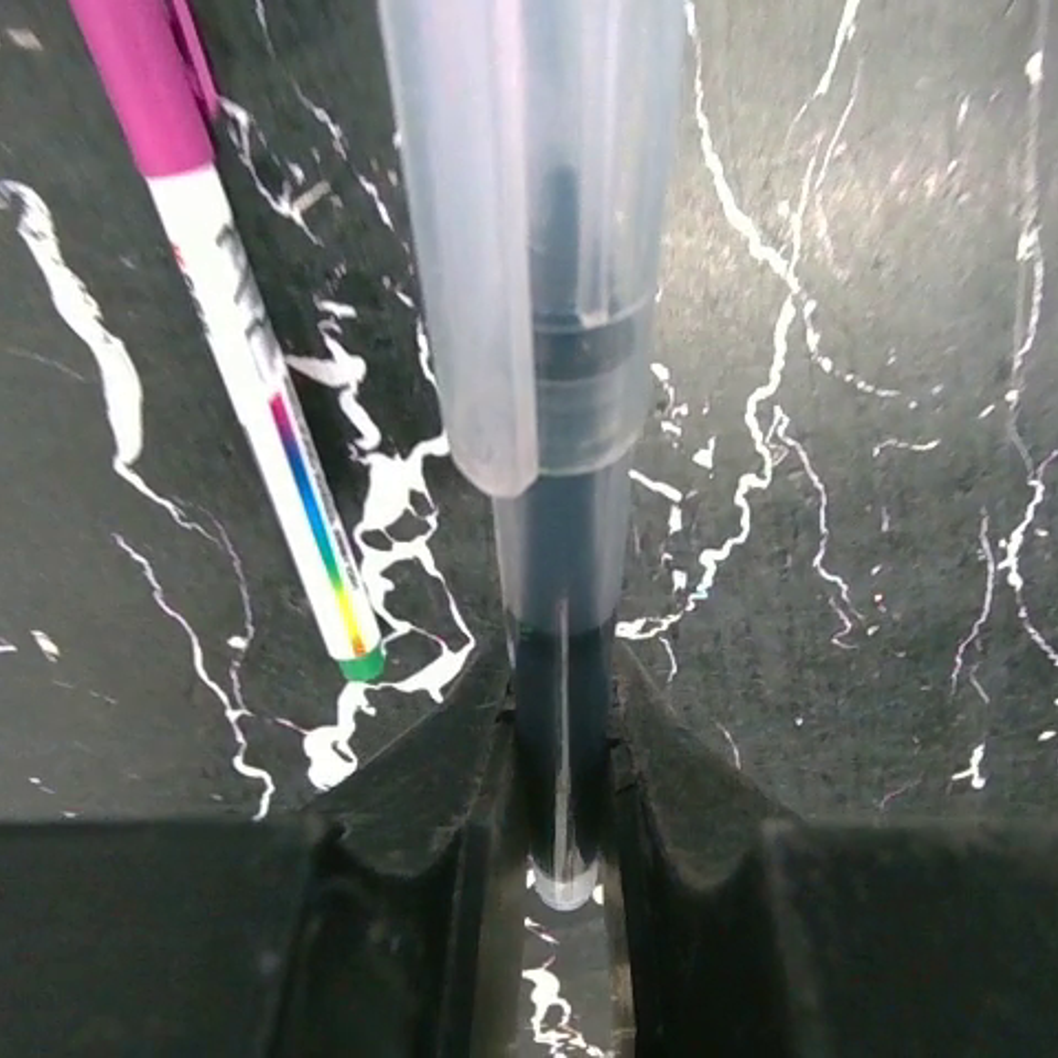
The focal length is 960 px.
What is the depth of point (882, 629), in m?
0.21
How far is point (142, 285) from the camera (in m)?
0.15
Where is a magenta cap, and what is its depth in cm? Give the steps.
Position in the image: (150, 71)
Edge pixels: (108, 96), (202, 58)
Size in pixels = √((202 − 108)² + (96 − 58)²) = 101 px
Real size ≈ 1.4 cm
Depth = focal length × real size / size in pixels = 960 × 1.4 / 101 = 13.3 cm
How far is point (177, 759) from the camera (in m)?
0.21
